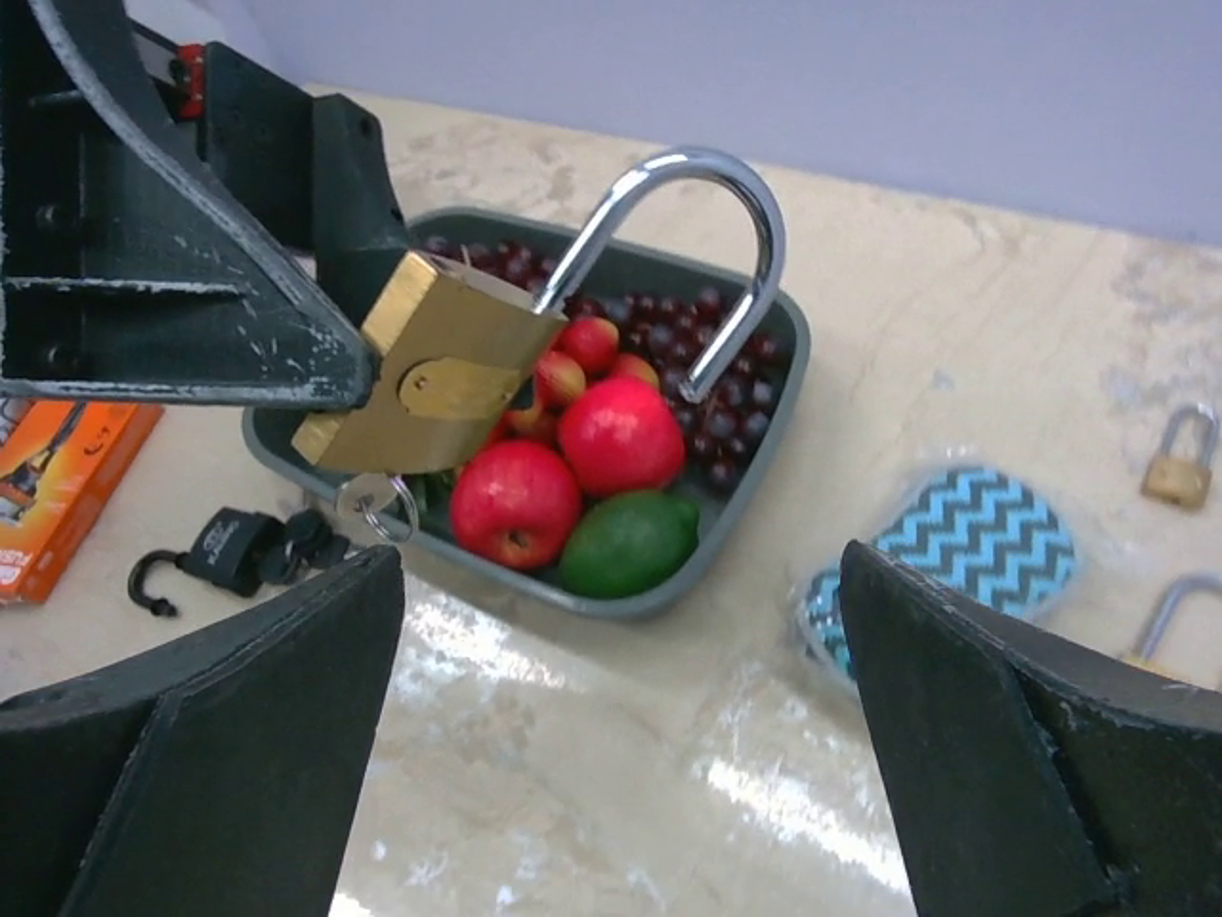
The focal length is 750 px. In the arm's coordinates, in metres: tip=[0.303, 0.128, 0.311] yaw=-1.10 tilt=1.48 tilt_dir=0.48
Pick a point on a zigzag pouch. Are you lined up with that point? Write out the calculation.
Zigzag pouch: at (974, 526)
Spot straight below the gripper: (724, 819)
Gap right in the picture ≈ 0.144 m
Gap up in the picture ≈ 0.126 m
Picture right, in the arm's axes = (cos(yaw), sin(yaw)) = (cos(-1.10), sin(-1.10)) = (0.454, -0.891)
Picture up, in the arm's axes = (-sin(yaw), cos(yaw)) = (0.891, 0.454)
Move = gap right · picture right + gap up · picture up = 0.144 · (0.454, -0.891) + 0.126 · (0.891, 0.454) = (0.178, -0.071) m
Goal = tip + move = (0.303, 0.128) + (0.178, -0.071) = (0.481, 0.057) m
Length of the move = √(0.178² + (-0.071)²) = 0.192 m
Lined up (within 0.02 m)? 0.192 ≥ 0.02, so no
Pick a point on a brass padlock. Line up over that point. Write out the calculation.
Brass padlock: at (1190, 583)
Spot straight below the gripper: (724, 819)
Gap right in the picture ≈ 0.266 m
Gap up in the picture ≈ 0.109 m
Picture right, in the arm's axes = (cos(yaw), sin(yaw)) = (cos(-1.10), sin(-1.10)) = (0.454, -0.891)
Picture up, in the arm's axes = (-sin(yaw), cos(yaw)) = (0.891, 0.454)
Move = gap right · picture right + gap up · picture up = 0.266 · (0.454, -0.891) + 0.109 · (0.891, 0.454) = (0.218, -0.188) m
Goal = tip + move = (0.303, 0.128) + (0.218, -0.188) = (0.521, -0.060) m
Length of the move = √(0.218² + (-0.188)²) = 0.288 m
Lined up before moving (within 0.02 m)? 0.288 ≥ 0.02, so no
